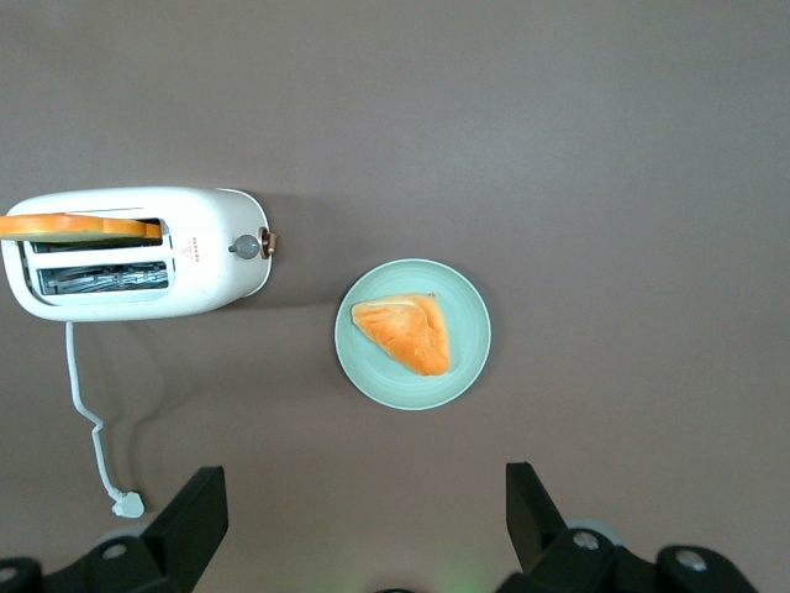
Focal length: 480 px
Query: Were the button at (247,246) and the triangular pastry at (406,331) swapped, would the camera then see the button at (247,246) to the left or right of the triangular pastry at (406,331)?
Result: Right
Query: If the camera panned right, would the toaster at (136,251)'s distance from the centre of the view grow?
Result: Yes
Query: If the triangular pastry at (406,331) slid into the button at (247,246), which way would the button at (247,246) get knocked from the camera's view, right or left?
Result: Left
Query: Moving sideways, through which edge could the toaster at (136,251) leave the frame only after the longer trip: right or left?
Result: Right
